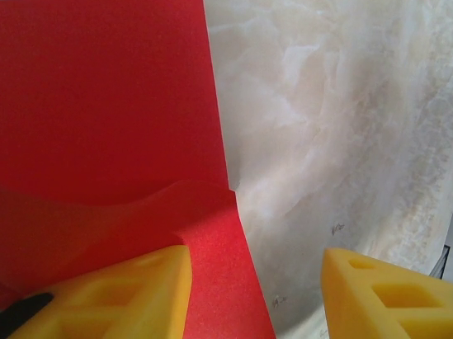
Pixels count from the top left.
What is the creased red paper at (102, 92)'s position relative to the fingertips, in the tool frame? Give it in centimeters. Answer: left by 3.2 centimetres, up by 5.2 centimetres, back by 0.4 centimetres
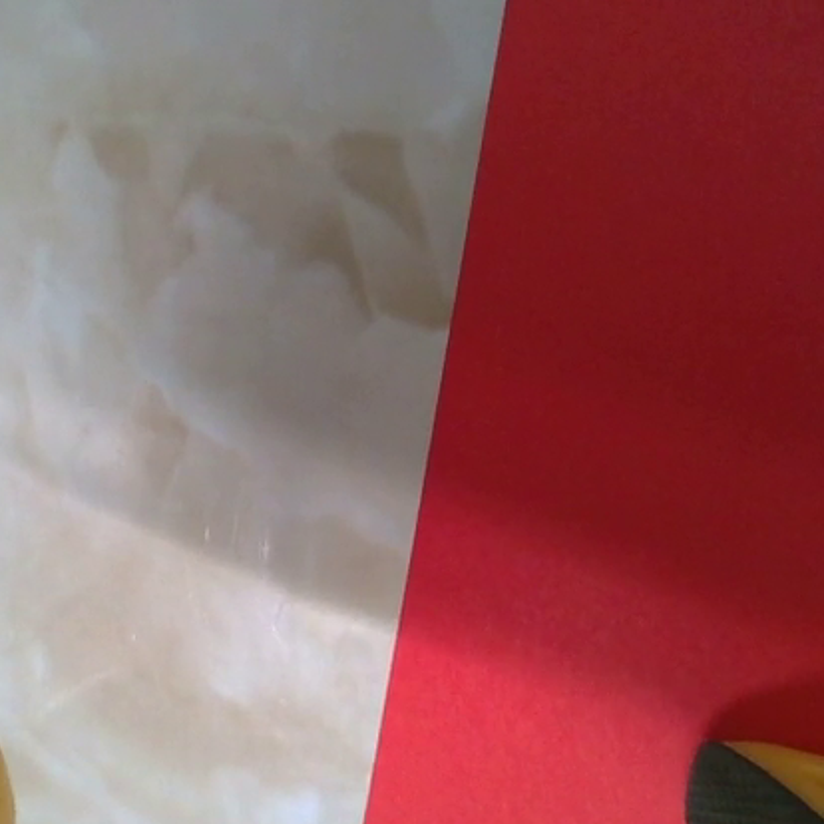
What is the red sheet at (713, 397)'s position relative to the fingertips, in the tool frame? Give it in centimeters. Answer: right by 3.7 centimetres, up by 4.5 centimetres, forward by 0.9 centimetres
